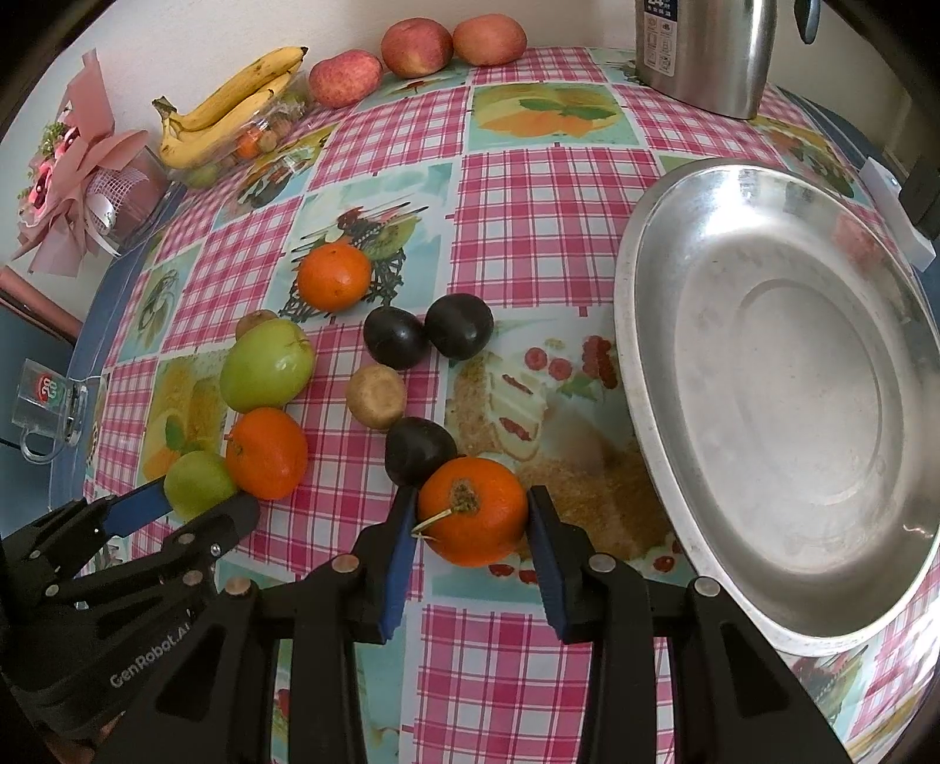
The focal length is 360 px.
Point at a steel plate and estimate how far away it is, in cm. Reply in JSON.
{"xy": [758, 489], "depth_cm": 10.7}
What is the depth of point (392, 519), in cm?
9.7
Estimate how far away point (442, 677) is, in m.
0.112
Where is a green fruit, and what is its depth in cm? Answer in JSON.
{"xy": [269, 364], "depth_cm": 13.8}
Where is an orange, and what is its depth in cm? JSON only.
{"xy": [484, 497], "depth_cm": 10.3}
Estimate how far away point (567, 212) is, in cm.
16.2
